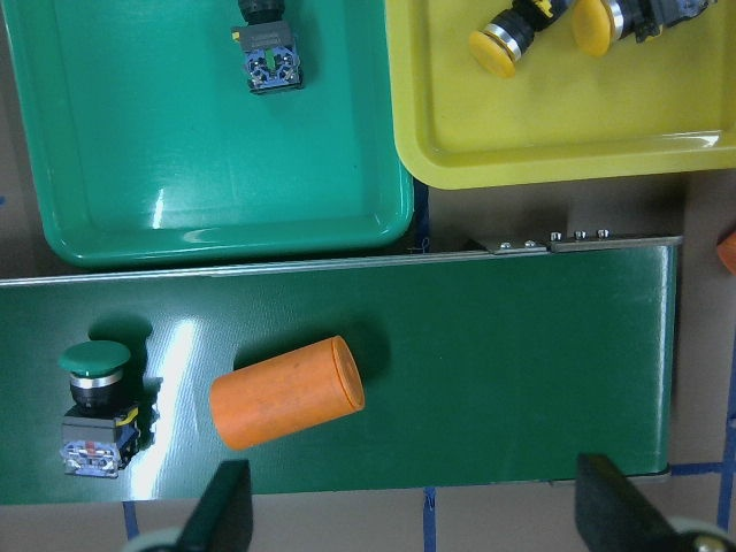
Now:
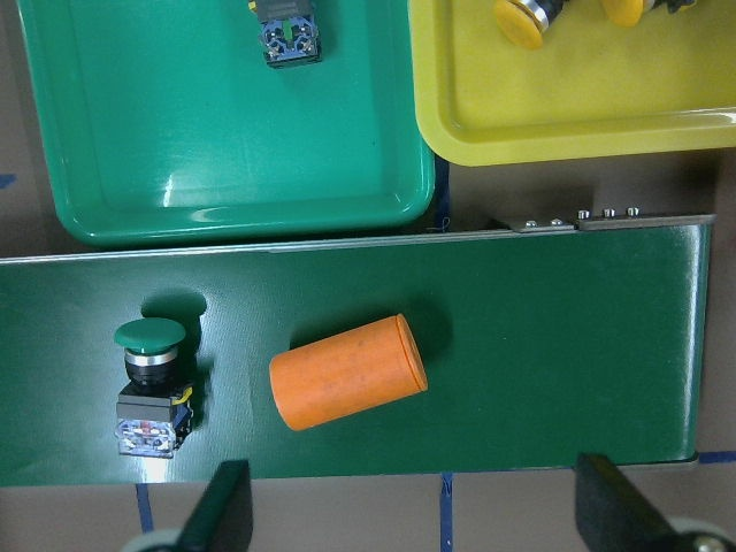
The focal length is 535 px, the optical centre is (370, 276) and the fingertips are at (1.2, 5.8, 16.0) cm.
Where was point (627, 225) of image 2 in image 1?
[596, 247]
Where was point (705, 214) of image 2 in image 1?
[672, 236]
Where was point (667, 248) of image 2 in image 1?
[635, 269]
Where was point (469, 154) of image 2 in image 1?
[447, 178]
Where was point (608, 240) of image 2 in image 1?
[577, 262]
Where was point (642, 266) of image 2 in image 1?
[608, 286]
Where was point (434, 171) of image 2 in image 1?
[413, 194]
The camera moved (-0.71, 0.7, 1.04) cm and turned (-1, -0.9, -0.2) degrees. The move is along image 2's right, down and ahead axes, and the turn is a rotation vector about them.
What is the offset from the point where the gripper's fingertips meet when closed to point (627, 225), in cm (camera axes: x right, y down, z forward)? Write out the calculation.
In image 1: (596, 247)
Lens distortion: small
With the camera's turn undone = (596, 247) rotated by (1, 0.9, 0.2) degrees = (606, 238)
Shift in x = 606 - 627 = -21 px
Pixels from centre = 606 - 370 = 236 px
Depth = (focal length * move right - pixels from centre * move ahead) / shift = (535 * (-0.71) - 236 * 1.04) / (-21) = (-379.85 - 245.44) / (-21) = -625.29 / (-21) = 29.8 cm
Right of the camera = (x - centre x) * depth / focal length = (627 - 370) * 29.8 / 535 = 14.3 cm
Down from the camera = (y - centre y) * depth / focal length = (225 - 276) * 29.8 / 535 = -2.8 cm
From the fingertips = (right, down, depth) - fingertips = (14.3, -2.8, 29.8) - (1.2, 5.8, 16.0) = (13.1, -8.6, 13.8) cm
Would closing now pinch that exact spot? no
